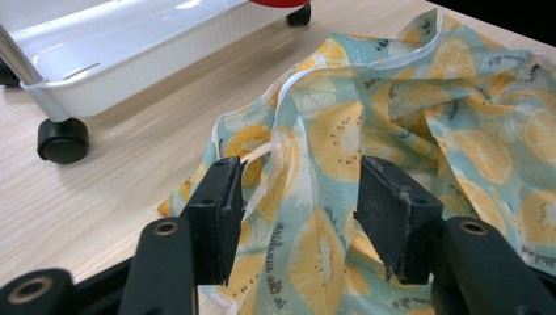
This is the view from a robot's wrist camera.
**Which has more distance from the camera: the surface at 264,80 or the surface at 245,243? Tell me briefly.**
It's the surface at 264,80.

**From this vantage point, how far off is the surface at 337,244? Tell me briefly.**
Depth: 152 mm.

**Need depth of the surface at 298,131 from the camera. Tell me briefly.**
Its depth is about 140 mm.

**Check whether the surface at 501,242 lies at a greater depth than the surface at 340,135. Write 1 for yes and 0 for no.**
0

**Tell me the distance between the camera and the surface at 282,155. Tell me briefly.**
136 mm.

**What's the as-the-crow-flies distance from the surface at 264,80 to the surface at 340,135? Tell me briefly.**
That's roughly 194 mm.

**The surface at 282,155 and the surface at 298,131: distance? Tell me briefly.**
About 14 mm apart.

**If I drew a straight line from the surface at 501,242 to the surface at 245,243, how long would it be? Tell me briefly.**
Roughly 126 mm in a straight line.

